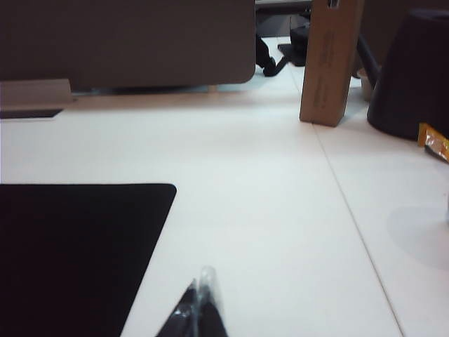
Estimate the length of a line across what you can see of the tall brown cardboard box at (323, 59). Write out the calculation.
Physical size ~ 7.2 cm
Edge pixels: (306, 58), (352, 63)
Apparent size = sqrt((352 - 306)**2 + (63 - 58)**2) = 46 px
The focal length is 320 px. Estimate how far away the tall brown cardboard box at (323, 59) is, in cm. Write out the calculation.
Distance from the camera = focal length * physical size / apparent size = 320 * 7.2 / 46 = 50.1 cm
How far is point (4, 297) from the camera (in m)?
0.274
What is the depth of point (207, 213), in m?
0.366
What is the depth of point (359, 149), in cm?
48.3
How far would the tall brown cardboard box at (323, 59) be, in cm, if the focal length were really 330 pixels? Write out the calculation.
Distance from the camera = focal length * physical size / apparent size = 330 * 7.2 / 46 = 51.7 cm
